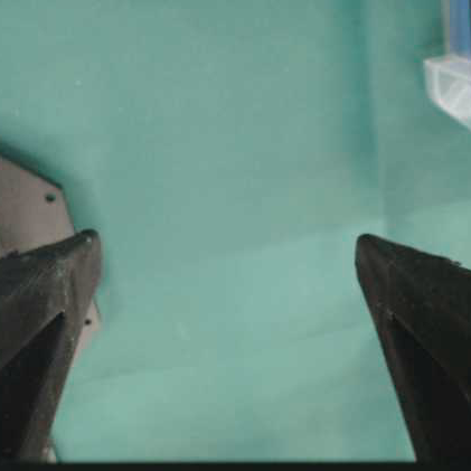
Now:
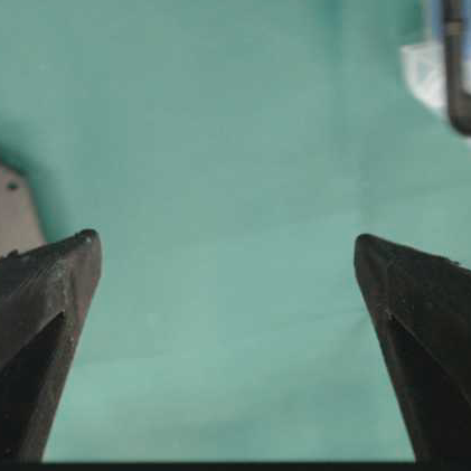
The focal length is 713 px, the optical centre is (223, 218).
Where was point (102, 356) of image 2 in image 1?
[130, 368]
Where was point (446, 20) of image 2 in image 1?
out of view
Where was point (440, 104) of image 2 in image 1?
[468, 113]
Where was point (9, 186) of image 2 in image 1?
[46, 197]
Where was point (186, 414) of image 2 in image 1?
[212, 426]
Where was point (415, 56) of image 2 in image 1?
[438, 69]
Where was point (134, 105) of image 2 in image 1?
[166, 119]
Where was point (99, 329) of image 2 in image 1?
[127, 341]
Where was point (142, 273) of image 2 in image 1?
[171, 284]
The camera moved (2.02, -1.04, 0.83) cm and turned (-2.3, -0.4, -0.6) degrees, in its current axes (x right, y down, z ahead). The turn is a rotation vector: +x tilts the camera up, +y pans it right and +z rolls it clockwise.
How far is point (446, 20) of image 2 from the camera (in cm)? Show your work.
Match in image 1: out of view, so can't triangulate
Estimated depth: about 28.8 cm
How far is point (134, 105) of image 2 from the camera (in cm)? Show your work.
Match in image 1: (166, 119)
Lens distortion: small
Without the rotation = (166, 119) rotated by (2.3, 0.4, 0.6) degrees = (172, 89)
Shift in x = 172 - 134 = 38 px
Pixels from centre = 172 - 223 = -51 px
Depth = (focal length * move right - pixels from centre * move ahead) / shift = (713 * 2.02 - (-51) * 0.83) / 38 = (1440.26 - (-42.33)) / 38 = 1482.59 / 38 = 39.0 cm
